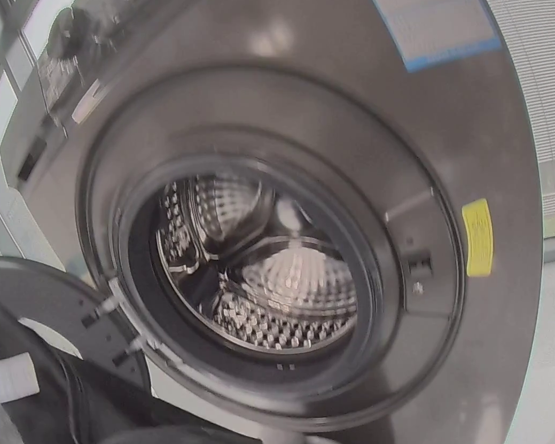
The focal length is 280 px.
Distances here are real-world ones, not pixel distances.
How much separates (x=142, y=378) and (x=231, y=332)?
164 mm

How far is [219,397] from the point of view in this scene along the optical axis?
0.37 m

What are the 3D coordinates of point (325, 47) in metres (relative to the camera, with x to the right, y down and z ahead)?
(0.034, -0.115, 0.176)

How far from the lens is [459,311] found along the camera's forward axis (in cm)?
20.5

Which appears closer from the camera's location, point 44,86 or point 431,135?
point 431,135

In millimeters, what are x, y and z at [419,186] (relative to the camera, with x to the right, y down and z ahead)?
(99, -28, 192)

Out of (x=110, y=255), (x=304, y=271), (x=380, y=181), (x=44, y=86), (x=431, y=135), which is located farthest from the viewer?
(x=304, y=271)

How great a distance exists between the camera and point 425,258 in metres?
0.21

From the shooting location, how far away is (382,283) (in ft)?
0.74

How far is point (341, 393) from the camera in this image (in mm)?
289

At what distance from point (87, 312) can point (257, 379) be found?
0.857ft

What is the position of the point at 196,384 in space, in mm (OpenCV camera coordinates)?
(-126, 261, 383)

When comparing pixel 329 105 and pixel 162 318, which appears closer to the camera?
pixel 329 105

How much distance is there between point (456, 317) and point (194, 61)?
28.9cm

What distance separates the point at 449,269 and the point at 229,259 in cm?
50.8

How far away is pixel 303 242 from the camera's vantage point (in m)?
0.56

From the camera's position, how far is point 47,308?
27.7cm

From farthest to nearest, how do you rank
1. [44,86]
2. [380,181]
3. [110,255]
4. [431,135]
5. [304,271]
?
[304,271], [110,255], [44,86], [380,181], [431,135]

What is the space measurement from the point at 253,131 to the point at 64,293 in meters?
0.32

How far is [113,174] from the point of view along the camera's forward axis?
0.918ft

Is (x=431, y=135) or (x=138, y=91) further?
(x=138, y=91)

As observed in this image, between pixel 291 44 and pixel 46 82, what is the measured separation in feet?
0.89

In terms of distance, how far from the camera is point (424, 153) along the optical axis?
0.594 feet
